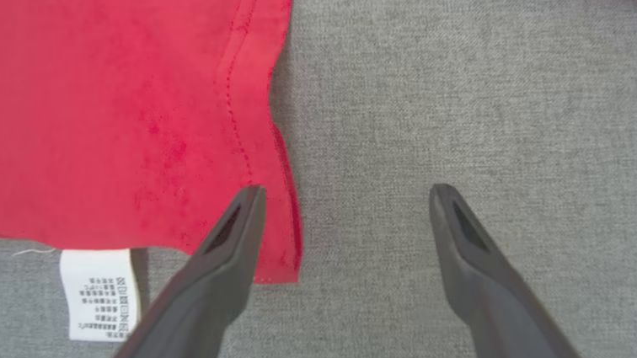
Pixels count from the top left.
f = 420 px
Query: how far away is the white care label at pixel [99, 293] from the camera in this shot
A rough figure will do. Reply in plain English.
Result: Maybe 14 centimeters.
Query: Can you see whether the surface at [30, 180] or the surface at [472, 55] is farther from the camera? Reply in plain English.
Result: The surface at [30, 180] is more distant.
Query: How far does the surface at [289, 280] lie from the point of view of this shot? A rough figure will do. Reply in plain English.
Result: Around 14 centimeters.
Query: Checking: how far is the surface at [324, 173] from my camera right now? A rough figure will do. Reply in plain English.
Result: Approximately 14 centimeters.
